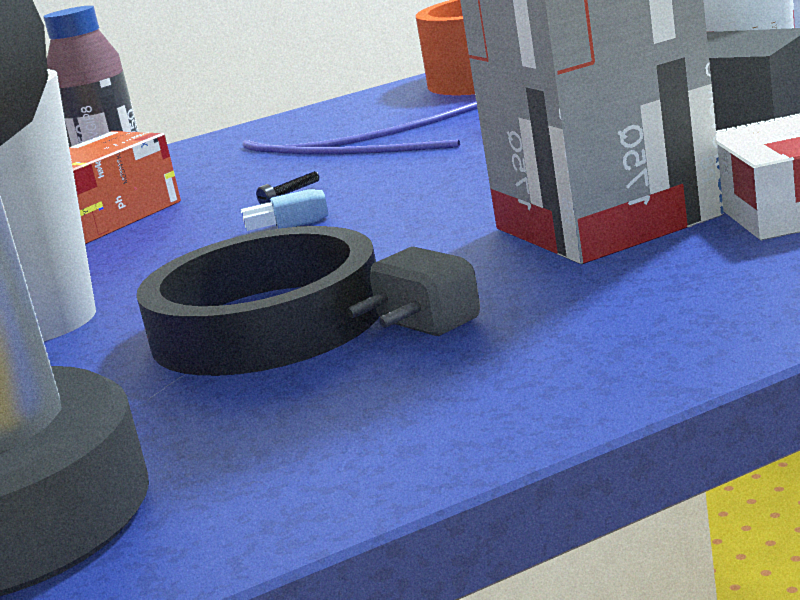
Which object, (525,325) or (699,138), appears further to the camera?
(699,138)

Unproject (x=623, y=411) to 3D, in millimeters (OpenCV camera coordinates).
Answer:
(68, 34, 411)

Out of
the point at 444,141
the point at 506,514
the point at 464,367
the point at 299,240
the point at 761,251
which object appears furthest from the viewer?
the point at 444,141

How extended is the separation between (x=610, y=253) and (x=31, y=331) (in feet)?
0.804

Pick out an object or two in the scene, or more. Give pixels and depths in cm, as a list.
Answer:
- bolt (285, 188): 69.4 cm
- plug (422, 291): 48.4 cm

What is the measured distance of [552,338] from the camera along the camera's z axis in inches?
18.59

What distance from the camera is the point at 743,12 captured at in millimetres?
661

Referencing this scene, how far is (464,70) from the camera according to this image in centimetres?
84.4

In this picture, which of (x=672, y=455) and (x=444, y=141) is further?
(x=444, y=141)

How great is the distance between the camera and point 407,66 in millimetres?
1211

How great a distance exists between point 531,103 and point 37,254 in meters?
0.209

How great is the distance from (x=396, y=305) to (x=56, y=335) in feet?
0.514

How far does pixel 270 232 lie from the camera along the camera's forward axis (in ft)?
1.859

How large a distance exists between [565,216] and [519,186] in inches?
1.37

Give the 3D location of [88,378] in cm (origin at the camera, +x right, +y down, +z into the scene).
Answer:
(-9.7, 2.4, 41.9)

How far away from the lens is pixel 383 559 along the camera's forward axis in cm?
36.9

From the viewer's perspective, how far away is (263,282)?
56.9cm

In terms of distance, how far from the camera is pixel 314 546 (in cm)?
36.9
